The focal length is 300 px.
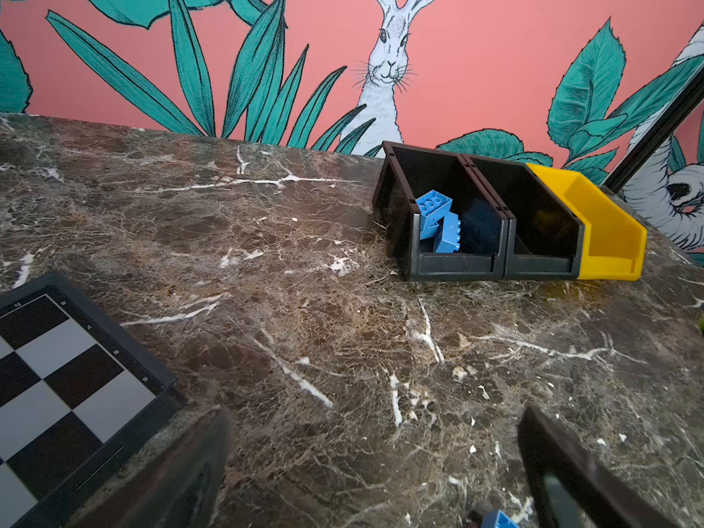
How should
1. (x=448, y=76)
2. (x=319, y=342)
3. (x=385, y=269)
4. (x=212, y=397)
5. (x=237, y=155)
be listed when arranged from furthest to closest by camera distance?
(x=448, y=76) → (x=237, y=155) → (x=385, y=269) → (x=319, y=342) → (x=212, y=397)

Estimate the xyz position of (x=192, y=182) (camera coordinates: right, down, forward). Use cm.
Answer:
(-19.5, -9.4, 37.5)

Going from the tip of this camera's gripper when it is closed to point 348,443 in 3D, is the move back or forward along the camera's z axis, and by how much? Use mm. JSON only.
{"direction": "forward", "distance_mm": 127}

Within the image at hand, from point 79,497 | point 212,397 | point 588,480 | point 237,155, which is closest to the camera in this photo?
point 588,480

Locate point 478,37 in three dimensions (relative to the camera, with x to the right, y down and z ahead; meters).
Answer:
(0.203, -0.341, 0.453)

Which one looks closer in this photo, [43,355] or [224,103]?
[43,355]

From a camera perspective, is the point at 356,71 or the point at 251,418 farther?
the point at 356,71

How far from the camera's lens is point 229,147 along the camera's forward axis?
1.448 feet

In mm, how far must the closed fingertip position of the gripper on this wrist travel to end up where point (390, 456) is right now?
154

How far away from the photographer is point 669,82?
56.5 cm

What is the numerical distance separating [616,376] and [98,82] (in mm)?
723

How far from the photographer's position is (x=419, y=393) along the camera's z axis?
257 mm

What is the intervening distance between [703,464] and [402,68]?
0.571 metres

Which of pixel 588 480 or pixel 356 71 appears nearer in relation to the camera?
pixel 588 480

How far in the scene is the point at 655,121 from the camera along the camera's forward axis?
0.626 meters

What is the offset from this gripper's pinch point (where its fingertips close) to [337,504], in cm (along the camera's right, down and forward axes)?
(-1.4, 9.8, 10.3)

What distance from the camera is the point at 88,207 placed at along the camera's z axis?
31.8 cm

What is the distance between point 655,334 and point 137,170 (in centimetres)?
68.2

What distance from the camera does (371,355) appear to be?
0.272 m

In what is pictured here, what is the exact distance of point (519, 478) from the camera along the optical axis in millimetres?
228

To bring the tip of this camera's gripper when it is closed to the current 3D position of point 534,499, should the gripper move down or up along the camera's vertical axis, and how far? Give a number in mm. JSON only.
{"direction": "down", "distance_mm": 18}

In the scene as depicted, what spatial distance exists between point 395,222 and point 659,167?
2.446 ft

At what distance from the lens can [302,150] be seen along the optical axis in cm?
47.9

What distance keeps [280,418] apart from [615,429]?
12.13 inches

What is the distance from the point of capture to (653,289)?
434mm

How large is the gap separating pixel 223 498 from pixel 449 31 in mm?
582

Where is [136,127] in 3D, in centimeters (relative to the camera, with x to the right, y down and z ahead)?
(-31.8, -19.0, 45.5)
